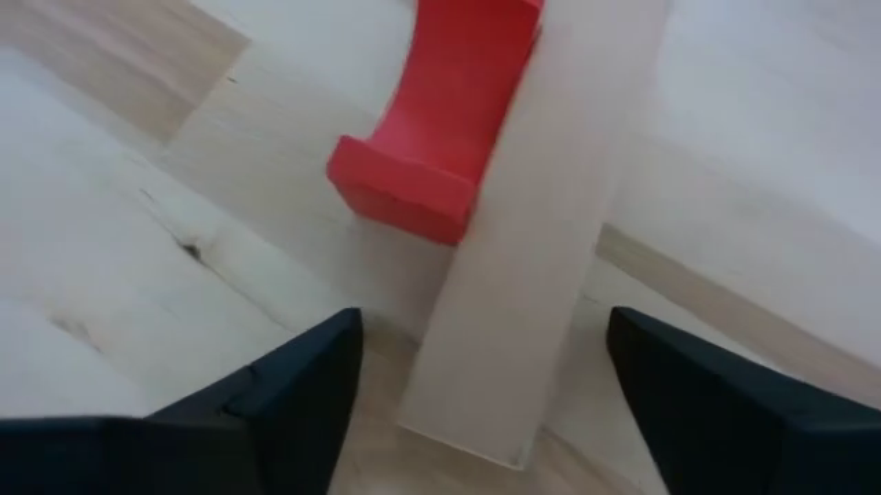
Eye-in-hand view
### How far is the fingertip position from the pale wooden bar located at column 530, row 261? Answer in a sentence.
It measures 0.8 inches.

### For the red arch block located at column 448, row 117, give the up-or-down offset from the gripper's boresight in the wrist image. Answer in a sentence.
Go 1.9 inches up.

### Camera distance of the red arch block located at column 448, row 117? Answer in a sentence.
I'd estimate 4.1 inches.

### How far is the red arch block located at column 448, row 117 laterally from where the fingertips are? Reply in plain English.
For the red arch block located at column 448, row 117: 0.4 inches to the left.

